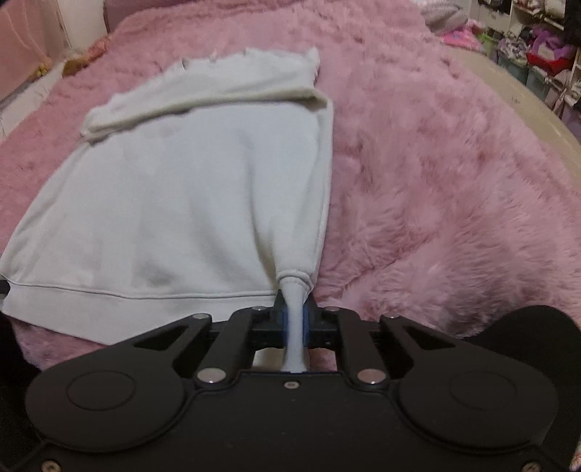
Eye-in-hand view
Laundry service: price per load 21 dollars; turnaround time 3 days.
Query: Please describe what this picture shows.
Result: A black robotic gripper is grasping the edge of a white, partly folded piece of fabric that lies on a fluffy pink surface.
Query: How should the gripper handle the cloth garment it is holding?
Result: It should grip the fabric firmly but gently and move it slowly, so that it neither slips nor stretches.
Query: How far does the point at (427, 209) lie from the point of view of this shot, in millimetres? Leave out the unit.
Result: 202
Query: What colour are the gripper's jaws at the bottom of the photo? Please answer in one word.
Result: Black
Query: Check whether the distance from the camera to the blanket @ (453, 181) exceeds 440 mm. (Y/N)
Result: N.
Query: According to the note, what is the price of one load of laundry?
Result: The price of one load is 21 dollars.
